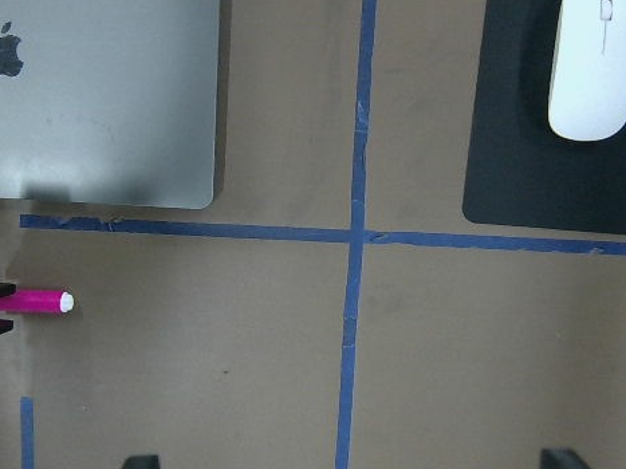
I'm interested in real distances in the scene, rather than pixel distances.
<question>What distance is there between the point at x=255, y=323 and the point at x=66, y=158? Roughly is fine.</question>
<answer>7 in.</answer>
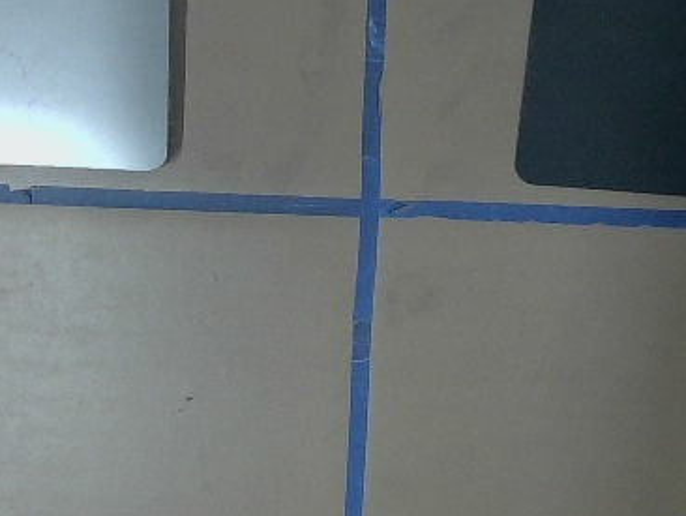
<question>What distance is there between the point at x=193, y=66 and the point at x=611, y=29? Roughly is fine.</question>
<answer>8 in.</answer>
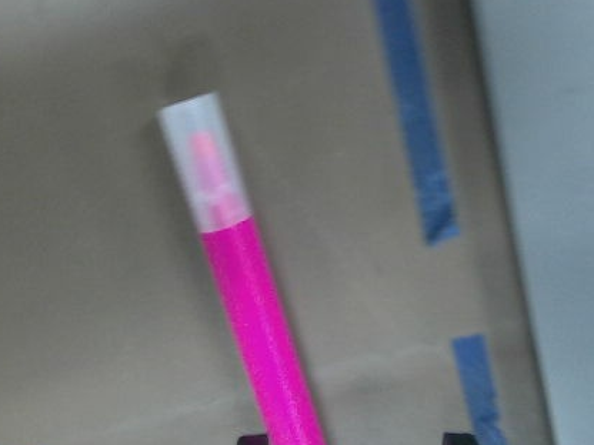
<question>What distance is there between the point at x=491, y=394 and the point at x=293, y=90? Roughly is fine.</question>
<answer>4 in.</answer>
